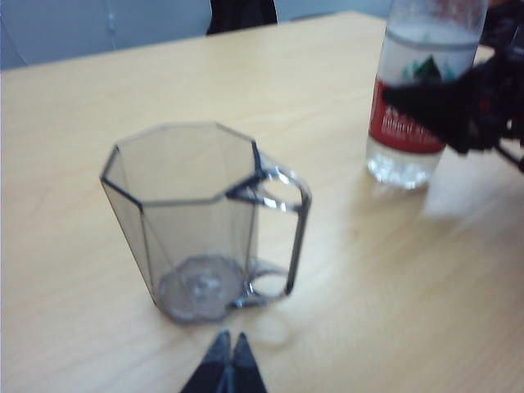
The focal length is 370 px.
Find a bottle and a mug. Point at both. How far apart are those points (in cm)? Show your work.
Bottle: pixel (431, 37), depth ~ 26.1 cm
Mug: pixel (186, 191), depth ~ 24.0 cm
Offset in the image plane ~ 20.0 cm
Depth offset = 26.1 - 24.0 = 2.1 cm
Straight-line distance = sqrt(offset in the image plane**2 + depth offset**2) = sqrt(20.0**2 + 2.1**2) = 20.1 cm
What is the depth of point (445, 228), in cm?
30.6
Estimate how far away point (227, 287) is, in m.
0.216
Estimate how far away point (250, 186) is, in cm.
18.0
